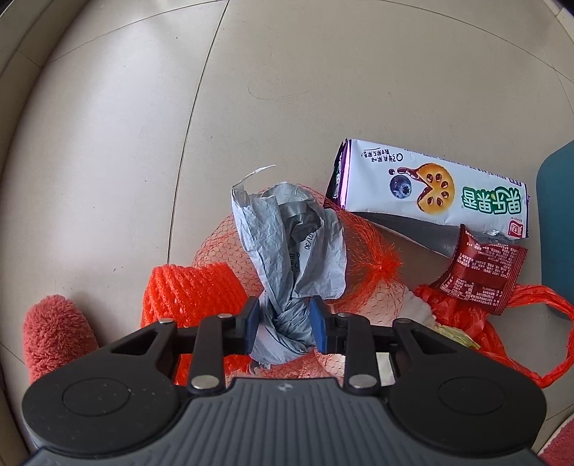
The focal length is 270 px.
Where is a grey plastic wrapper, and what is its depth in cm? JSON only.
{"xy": [291, 240], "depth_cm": 14.0}
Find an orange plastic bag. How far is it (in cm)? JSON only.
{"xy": [451, 311], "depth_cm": 17.4}
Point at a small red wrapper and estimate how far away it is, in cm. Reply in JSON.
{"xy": [481, 274], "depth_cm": 16.1}
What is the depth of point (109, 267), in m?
0.246
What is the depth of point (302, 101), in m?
0.241
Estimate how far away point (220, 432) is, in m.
0.042
